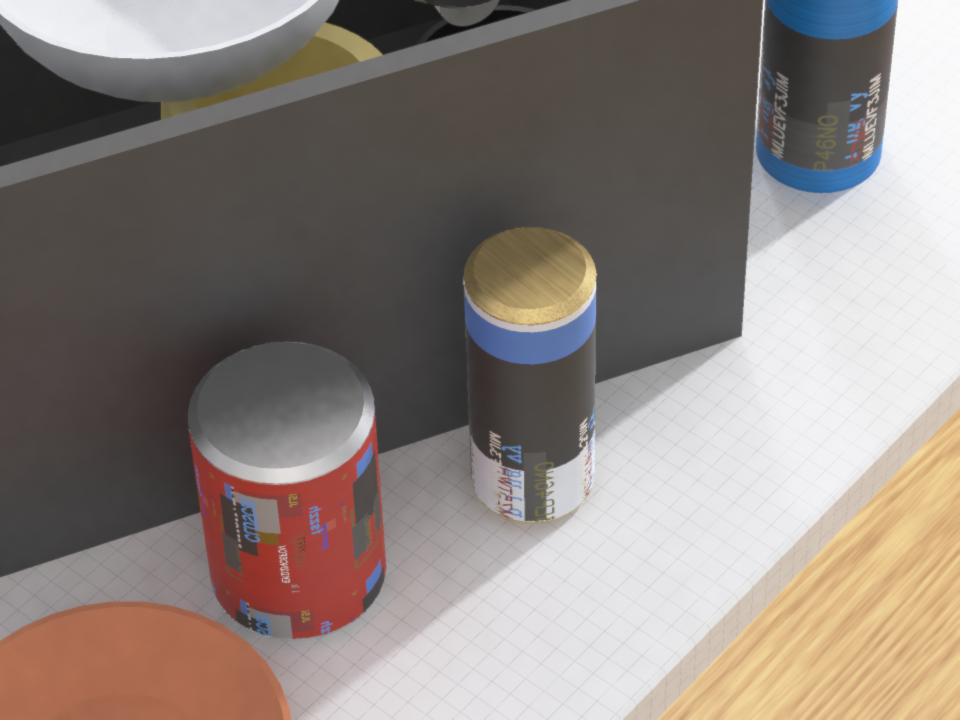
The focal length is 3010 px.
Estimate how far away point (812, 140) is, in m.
1.391
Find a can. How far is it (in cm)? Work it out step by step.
Location: (289, 489)
Edge pixels: (275, 342), (298, 639)
Size in the image = √((298 - 275)² + (639 - 342)²) = 298 px
Real size ≈ 12.6 cm
Distance from the camera = focal length · real size / size in the image = 3010 · 12.6 / 298 = 127.3 cm
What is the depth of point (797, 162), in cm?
140.4
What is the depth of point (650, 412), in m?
1.328
